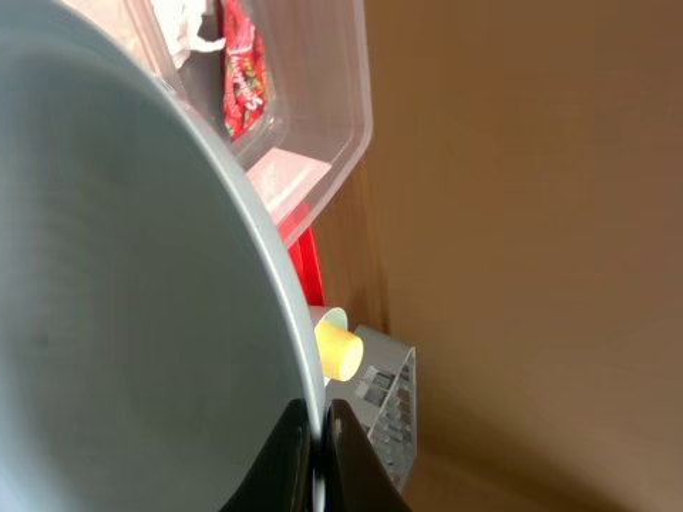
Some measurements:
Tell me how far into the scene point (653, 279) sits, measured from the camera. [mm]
558

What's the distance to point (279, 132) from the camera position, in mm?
389

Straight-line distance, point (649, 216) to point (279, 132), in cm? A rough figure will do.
40

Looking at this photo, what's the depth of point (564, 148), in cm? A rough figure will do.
49

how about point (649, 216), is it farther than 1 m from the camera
no

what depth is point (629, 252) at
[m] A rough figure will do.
0.55

